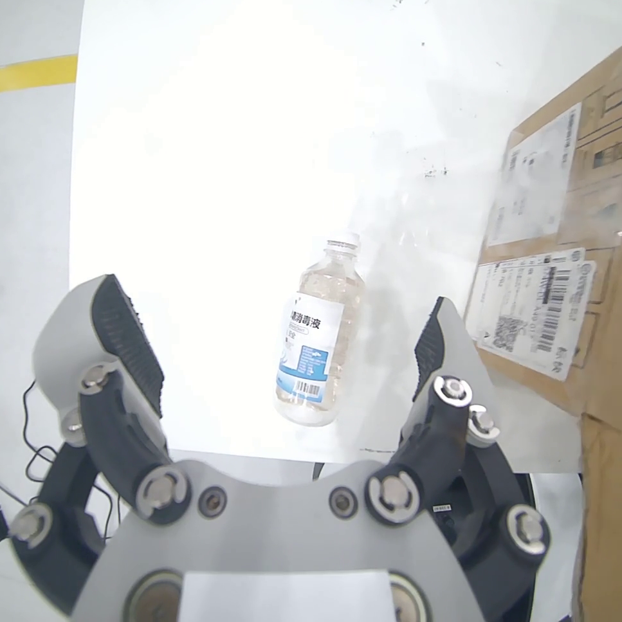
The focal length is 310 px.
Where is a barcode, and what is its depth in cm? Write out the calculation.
Pixel: (557, 295)
Endpoints: (543, 351), (562, 269)
Size in pixels = √((562 - 543)² + (351 - 269)²) = 84 px
Actual size ≈ 5.8 cm
Depth = focal length · actual size / size in pixels = 310 · 5.8 / 84 = 21.4 cm
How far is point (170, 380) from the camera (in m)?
0.354
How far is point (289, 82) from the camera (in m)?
0.335
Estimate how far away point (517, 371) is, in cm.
22.6
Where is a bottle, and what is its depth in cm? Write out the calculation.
Pixel: (320, 335)
Endpoints: (299, 423), (343, 232)
Size in pixels = √((343 - 299)² + (423 - 232)²) = 196 px
Actual size ≈ 18.0 cm
Depth = focal length · actual size / size in pixels = 310 · 18.0 / 196 = 28.5 cm
